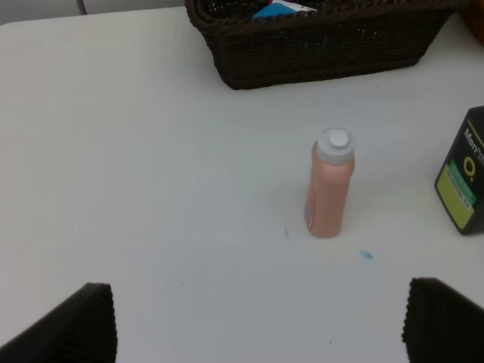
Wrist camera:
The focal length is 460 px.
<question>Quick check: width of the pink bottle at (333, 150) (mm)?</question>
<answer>31 mm wide.</answer>
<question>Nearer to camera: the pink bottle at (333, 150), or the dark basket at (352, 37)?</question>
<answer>The pink bottle.</answer>
